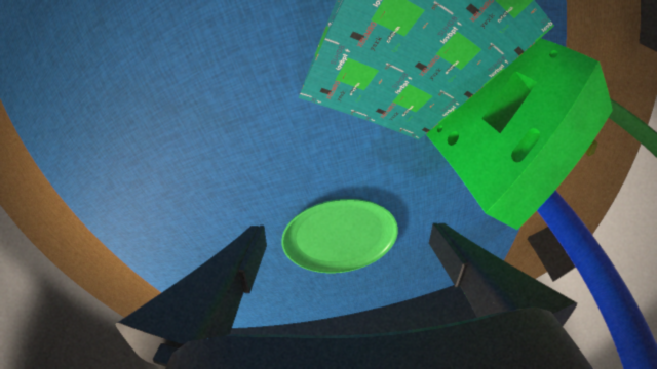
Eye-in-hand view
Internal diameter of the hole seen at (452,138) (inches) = 0.6
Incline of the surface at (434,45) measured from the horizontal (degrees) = 28
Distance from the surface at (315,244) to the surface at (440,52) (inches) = 11.7
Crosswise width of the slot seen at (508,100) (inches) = 1.1
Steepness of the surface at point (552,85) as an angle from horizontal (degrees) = 90
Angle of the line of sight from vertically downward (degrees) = 39
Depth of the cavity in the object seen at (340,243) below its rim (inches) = 0.4
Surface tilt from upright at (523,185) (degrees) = 90
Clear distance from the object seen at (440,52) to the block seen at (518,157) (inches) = 0.2
